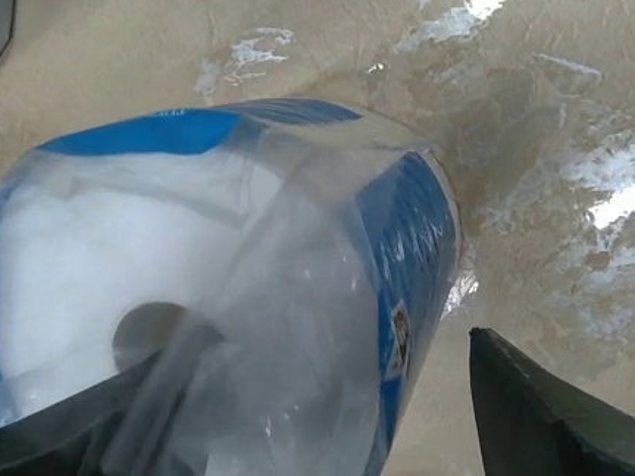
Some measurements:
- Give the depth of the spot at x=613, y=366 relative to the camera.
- Around 204mm.
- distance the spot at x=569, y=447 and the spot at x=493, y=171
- Around 139mm.
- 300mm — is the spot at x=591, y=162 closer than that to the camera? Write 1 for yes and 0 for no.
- 1
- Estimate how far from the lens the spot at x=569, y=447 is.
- Around 72mm.
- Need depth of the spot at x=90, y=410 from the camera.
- Around 92mm.
